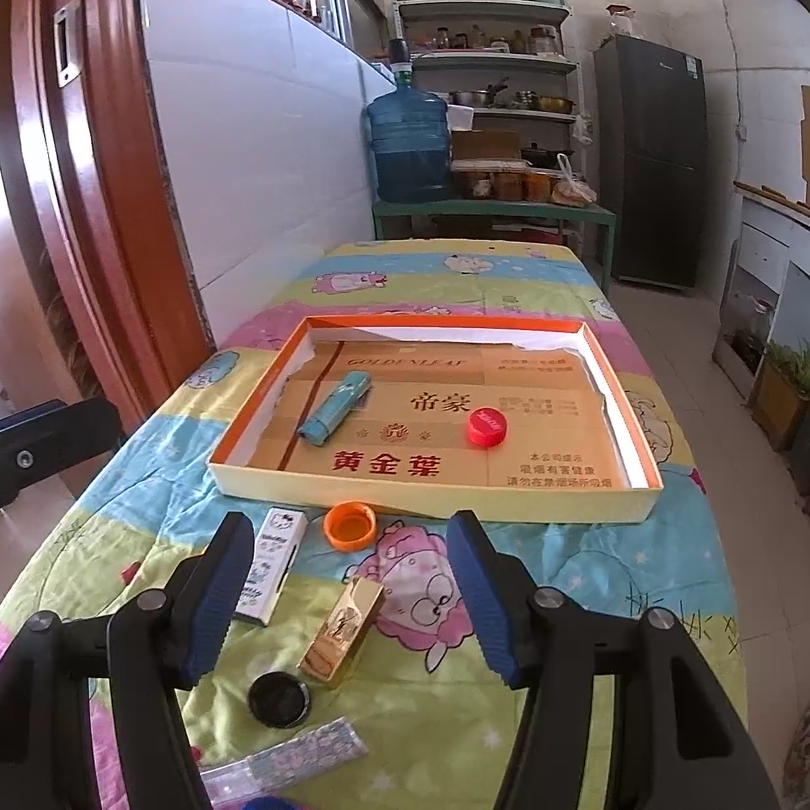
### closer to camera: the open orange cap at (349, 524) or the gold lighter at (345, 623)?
gold lighter

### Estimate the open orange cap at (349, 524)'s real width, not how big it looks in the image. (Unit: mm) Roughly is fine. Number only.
34

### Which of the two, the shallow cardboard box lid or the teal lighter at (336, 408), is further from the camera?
teal lighter

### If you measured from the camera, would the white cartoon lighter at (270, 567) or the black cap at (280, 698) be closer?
black cap

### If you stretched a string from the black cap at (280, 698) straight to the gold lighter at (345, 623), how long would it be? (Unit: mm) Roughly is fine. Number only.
52

